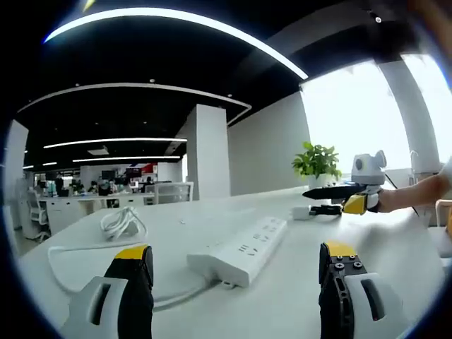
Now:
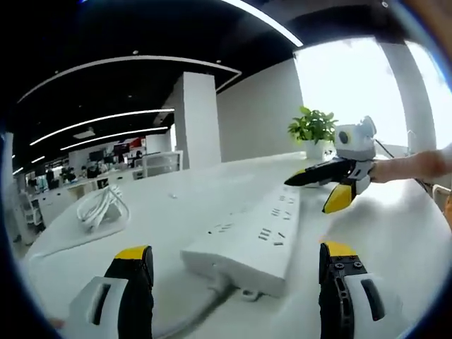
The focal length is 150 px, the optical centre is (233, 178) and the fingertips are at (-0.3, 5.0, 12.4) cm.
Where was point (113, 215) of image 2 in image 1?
[131, 231]
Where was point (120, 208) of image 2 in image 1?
[138, 226]
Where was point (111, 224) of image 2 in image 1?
[130, 238]
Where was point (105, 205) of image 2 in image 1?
[126, 221]
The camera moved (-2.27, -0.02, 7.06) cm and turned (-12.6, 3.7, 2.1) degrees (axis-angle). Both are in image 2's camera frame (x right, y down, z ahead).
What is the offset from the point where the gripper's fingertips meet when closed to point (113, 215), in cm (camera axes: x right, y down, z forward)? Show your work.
In image 1: (131, 231)
Lens distortion: too large to triangulate
Depth by eye ≈ 21.5 cm
Right of the camera ≈ -23.3 cm
Down from the camera ≈ 7.2 cm
From the fingertips = (right, down, depth) - fingertips = (-23.3, 7.2, 21.5) - (-0.3, 5.0, 12.4) = (-23.0, 2.2, 9.1) cm
Would closing now pinch that exact spot? no
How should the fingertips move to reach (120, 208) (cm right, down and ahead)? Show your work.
In image 1: (138, 226)
Lens distortion: too large to triangulate
Depth by eye ≈ 23.2 cm
Right of the camera ≈ -22.5 cm
Down from the camera ≈ 6.0 cm
From the fingertips = (right, down, depth) - fingertips = (-22.5, 6.0, 23.2) - (-0.3, 5.0, 12.4) = (-22.2, 1.0, 10.8) cm
Would closing now pinch that exact spot? no
